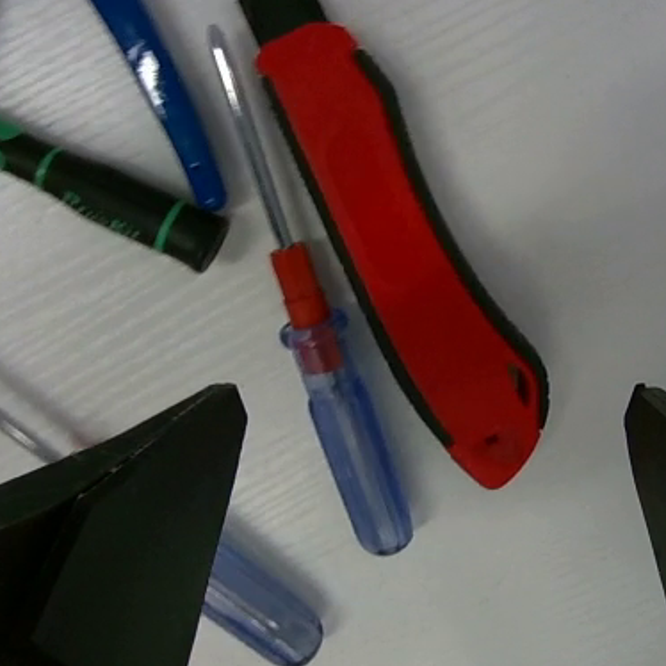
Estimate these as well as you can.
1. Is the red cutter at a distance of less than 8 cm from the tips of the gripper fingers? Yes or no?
yes
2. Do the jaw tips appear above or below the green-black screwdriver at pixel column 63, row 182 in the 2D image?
below
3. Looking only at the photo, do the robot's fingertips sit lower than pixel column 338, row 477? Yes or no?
no
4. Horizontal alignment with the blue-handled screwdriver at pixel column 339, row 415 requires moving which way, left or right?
left
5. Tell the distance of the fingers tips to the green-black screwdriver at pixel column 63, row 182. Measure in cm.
11
